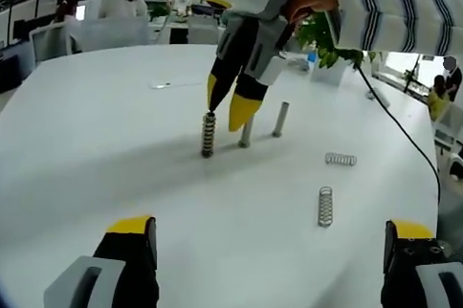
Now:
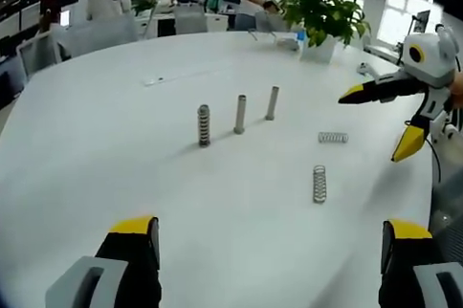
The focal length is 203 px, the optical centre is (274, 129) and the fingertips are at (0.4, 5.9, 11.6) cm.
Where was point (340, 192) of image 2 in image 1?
[346, 216]
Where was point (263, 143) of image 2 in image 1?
[269, 159]
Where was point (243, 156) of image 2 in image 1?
[247, 171]
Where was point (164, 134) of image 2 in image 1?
[165, 139]
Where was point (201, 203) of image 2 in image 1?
[198, 215]
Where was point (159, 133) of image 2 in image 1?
[160, 137]
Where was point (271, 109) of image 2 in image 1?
[279, 125]
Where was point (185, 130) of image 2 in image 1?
[188, 138]
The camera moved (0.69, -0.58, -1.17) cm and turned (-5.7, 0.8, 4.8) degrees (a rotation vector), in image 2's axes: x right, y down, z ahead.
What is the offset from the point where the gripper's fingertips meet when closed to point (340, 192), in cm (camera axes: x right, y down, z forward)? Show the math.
Match in image 1: (346, 216)
Lens distortion: too large to triangulate
Depth by eye: about 23.5 cm
Right of the camera: about 8.2 cm
Down from the camera: about 7.9 cm
From the fingertips = (right, down, depth) - fingertips = (8.2, 7.9, 23.5) - (0.4, 5.9, 11.6) = (7.8, 2.0, 11.9) cm
Between the fingers? no
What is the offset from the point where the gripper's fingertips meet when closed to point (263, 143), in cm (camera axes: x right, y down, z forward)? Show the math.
Match in image 1: (269, 159)
Lens distortion: small
Without the rotation = (269, 159) rotated by (5.7, -0.8, -4.8) degrees = (268, 139)
Shift in x = 268 - 263 = 5 px, too small to triangulate
Depth by eye: about 29.2 cm
Right of the camera = (x - centre x) * depth / focal length = (263 - 274) * 29.2 / 203 = -1.6 cm
Down from the camera = (y - centre y) * depth / focal length = (143 - 129) * 29.2 / 203 = 2.0 cm
From the fingertips = (right, down, depth) - fingertips = (-1.6, 2.0, 29.2) - (0.4, 5.9, 11.6) = (-2.0, -3.9, 17.6) cm
Between the fingers? no
